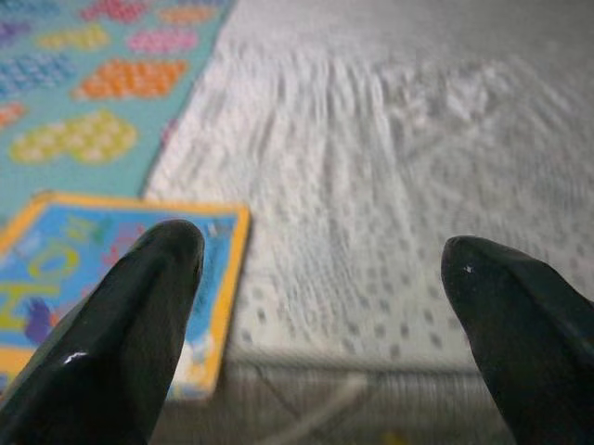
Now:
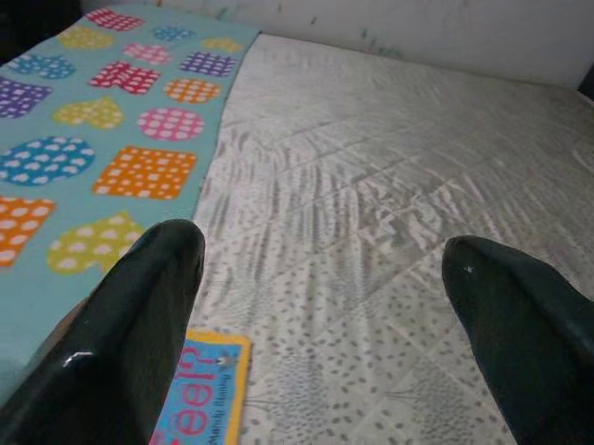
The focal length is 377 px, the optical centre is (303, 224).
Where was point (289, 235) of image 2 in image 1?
[298, 115]
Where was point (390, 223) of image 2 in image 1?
[423, 98]
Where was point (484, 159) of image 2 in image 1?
[532, 41]
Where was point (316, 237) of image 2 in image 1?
[332, 116]
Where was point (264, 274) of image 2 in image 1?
[270, 149]
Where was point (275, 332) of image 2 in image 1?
[283, 201]
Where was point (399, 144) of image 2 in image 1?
[426, 36]
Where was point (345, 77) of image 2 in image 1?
out of view
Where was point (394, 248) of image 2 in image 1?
[431, 118]
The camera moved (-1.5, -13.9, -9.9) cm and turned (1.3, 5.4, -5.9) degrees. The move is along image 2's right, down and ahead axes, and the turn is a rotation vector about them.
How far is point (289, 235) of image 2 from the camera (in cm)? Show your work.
Match in image 1: (298, 115)
Lens distortion: small
With the camera's turn undone = (298, 115) rotated by (-1.3, -5.4, 5.9) degrees = (273, 122)
Shift in y = 122 - 235 = -113 px
Pixels from centre = 122 - 224 = -102 px
Depth = (focal length × move down - pixels from centre × move ahead) / shift = (377 × (-13.9) - (-102) × (-9.9)) / (-113) = (-5240.3 - 1009.8) / (-113) = -6250.1 / (-113) = 55.3 cm
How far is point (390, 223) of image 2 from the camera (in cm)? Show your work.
Match in image 1: (423, 98)
Lens distortion: small
With the camera's turn undone = (423, 98) rotated by (-1.3, -5.4, 5.9) degrees = (396, 121)
Shift in y = 121 - 223 = -102 px
Pixels from centre = 121 - 224 = -103 px
Depth = (focal length × move down - pixels from centre × move ahead) / shift = (377 × (-13.9) - (-103) × (-9.9)) / (-102) = (-5240.3 - 1019.7) / (-102) = -6260 / (-102) = 61.4 cm
